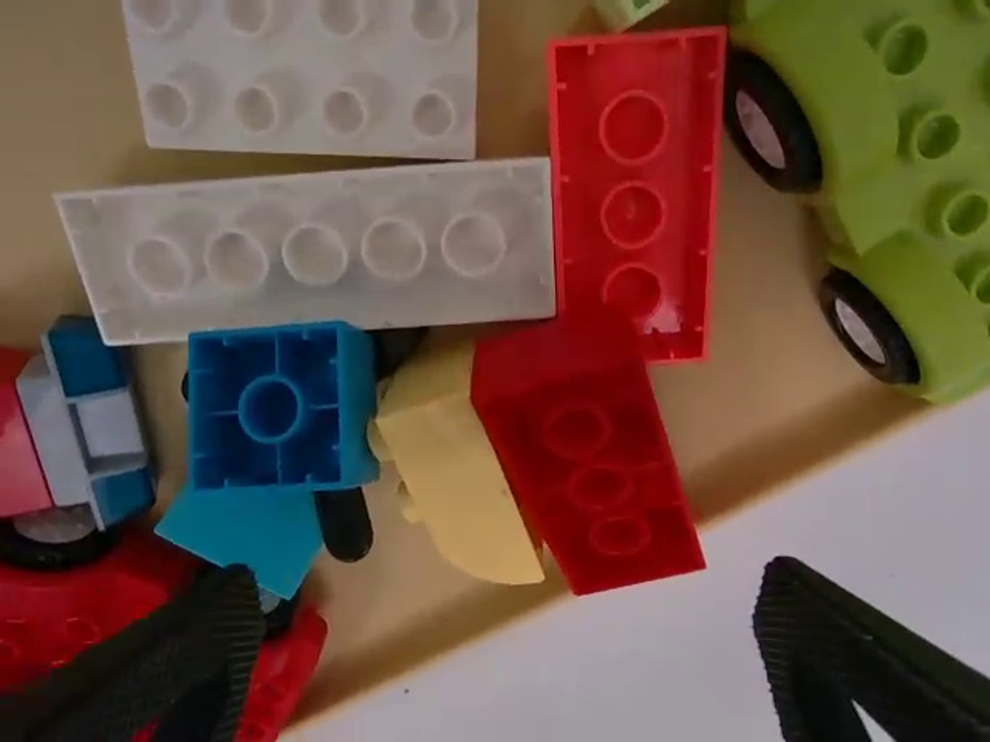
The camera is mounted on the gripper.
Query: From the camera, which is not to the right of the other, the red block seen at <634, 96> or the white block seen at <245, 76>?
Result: The white block
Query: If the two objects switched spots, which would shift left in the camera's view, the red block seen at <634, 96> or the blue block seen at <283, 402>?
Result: The red block
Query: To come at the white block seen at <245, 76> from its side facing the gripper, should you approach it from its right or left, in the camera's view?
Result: Right
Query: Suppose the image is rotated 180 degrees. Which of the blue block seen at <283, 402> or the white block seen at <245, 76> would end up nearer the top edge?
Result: The blue block
